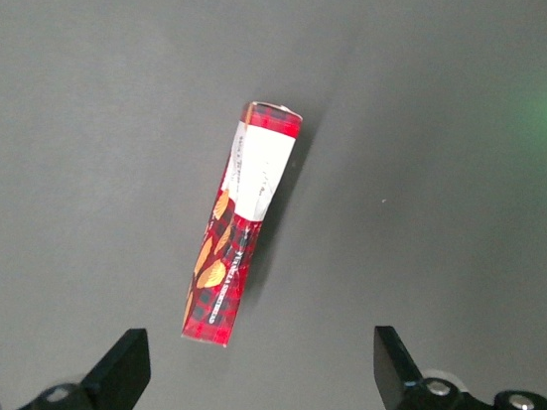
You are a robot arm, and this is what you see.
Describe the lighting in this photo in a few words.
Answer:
Dim and soft, with a faint shadow
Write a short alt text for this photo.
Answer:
Red plaid snack box on a plain grey surface
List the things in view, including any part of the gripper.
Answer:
A red and white box, two black gripper fingers, a grey surface
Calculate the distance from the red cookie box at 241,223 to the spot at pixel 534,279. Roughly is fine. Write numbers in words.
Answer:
Forty-two centimetres.
